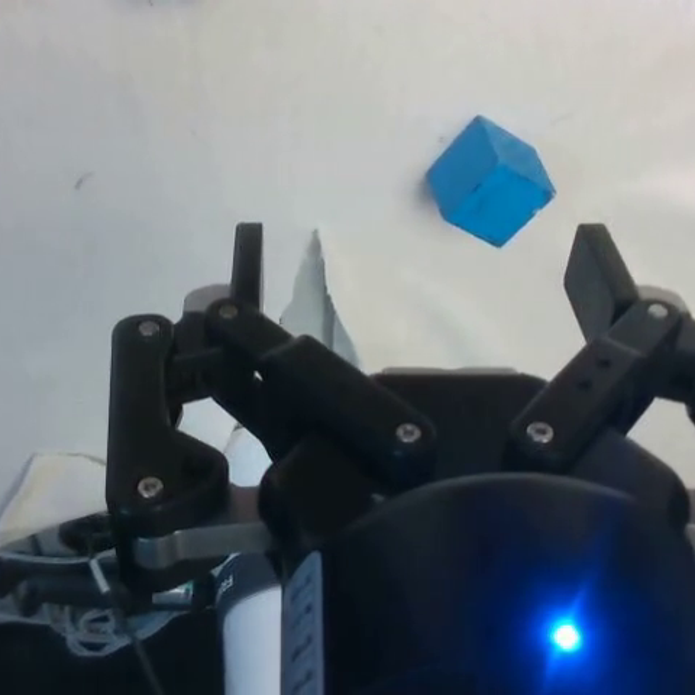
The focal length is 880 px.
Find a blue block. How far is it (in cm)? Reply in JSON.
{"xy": [488, 181], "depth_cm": 51.5}
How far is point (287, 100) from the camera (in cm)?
52.1
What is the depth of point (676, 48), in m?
0.52
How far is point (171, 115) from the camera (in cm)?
52.1
